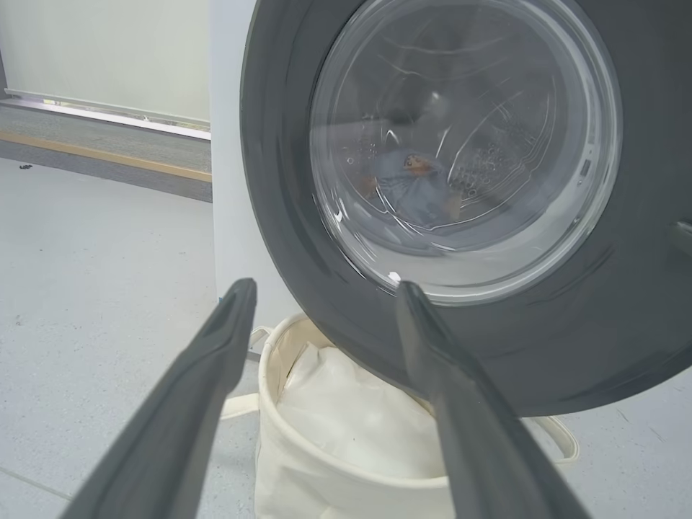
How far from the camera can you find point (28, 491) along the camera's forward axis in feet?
1.485

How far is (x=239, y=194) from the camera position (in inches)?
19.80

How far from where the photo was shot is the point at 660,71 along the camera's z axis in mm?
315

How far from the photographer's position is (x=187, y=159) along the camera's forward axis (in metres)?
1.276

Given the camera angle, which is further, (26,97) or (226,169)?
(26,97)

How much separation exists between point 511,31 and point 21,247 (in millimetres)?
1202

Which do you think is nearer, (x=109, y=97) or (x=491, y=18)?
(x=491, y=18)

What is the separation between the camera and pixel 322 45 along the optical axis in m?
0.384

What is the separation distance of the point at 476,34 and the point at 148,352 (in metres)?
0.752

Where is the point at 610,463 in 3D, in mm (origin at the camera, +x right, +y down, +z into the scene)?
(468, 363, 628)

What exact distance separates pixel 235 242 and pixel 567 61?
19.03 inches

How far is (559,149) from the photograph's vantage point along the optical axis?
1.337ft

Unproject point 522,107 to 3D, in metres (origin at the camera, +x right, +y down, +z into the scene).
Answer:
(0.204, -0.177, 0.406)

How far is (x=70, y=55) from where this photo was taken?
1298 mm

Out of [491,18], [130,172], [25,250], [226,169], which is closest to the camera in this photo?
[491,18]

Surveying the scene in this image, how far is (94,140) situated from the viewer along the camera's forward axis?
1288mm

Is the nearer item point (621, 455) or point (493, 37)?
point (493, 37)

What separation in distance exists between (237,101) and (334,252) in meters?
0.234

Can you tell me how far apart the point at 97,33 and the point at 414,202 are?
1.469m

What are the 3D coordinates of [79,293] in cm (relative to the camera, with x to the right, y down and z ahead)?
(-62.4, 8.1, 79.4)

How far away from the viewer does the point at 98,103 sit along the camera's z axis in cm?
139.0

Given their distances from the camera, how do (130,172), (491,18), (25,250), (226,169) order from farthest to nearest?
(130,172)
(25,250)
(226,169)
(491,18)

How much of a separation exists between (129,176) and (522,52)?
140.3 centimetres
